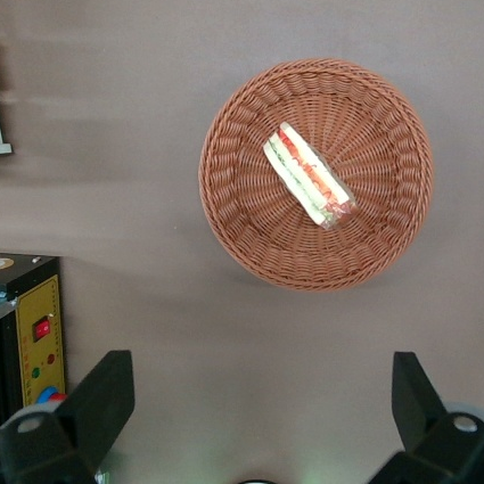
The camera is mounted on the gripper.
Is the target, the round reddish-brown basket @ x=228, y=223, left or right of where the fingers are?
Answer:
left
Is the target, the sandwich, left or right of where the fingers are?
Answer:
right
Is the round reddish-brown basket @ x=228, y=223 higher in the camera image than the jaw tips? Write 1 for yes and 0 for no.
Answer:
1
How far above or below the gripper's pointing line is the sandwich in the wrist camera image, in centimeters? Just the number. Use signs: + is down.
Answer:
-4.1
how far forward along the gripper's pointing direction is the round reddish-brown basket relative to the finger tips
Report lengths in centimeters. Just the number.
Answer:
42.4
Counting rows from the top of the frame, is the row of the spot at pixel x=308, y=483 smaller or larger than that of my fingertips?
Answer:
larger
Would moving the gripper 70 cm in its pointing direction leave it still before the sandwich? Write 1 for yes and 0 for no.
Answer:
0
